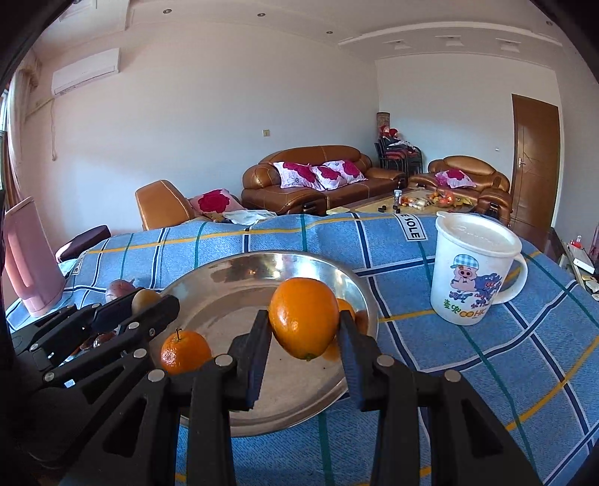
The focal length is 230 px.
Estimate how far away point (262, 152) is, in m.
2.606
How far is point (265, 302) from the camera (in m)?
0.263
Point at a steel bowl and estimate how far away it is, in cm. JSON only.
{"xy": [221, 296], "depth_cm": 27.4}
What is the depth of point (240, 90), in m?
2.137
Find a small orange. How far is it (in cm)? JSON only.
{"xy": [302, 309], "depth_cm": 10.1}
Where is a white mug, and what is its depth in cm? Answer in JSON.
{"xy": [477, 250], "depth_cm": 15.1}
